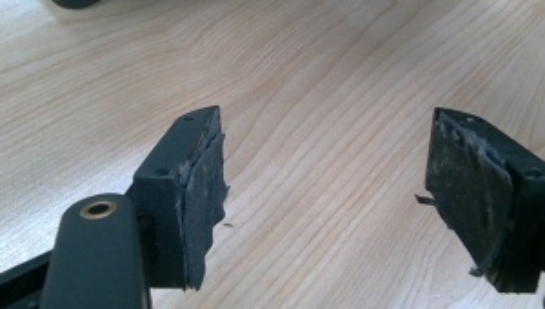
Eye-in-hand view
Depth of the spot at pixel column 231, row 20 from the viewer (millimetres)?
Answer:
222
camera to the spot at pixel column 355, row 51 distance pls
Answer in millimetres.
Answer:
236
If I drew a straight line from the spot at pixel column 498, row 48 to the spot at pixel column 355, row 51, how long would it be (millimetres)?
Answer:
117
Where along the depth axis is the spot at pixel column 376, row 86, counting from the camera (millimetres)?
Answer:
229
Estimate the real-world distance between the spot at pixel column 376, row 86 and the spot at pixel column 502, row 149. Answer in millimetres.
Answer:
155
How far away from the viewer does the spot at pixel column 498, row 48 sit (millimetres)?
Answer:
270
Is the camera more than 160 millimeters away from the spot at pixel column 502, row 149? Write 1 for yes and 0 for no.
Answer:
0
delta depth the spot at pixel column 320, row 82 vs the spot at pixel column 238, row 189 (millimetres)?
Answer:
35
